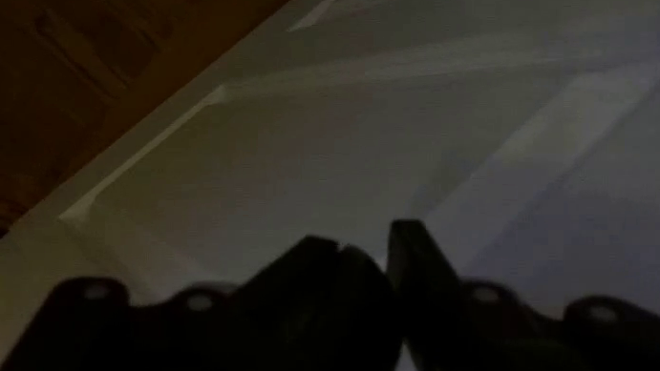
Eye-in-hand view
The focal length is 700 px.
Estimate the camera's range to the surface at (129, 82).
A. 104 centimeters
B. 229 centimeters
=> A
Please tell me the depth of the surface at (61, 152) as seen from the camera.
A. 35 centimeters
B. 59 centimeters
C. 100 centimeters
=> C
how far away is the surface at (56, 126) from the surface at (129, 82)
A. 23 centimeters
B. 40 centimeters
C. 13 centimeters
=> C
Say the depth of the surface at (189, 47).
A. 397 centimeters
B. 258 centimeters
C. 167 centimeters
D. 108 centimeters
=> D
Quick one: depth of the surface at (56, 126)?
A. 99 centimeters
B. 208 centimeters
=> A
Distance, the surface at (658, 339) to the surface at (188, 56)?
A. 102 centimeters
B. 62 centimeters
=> A
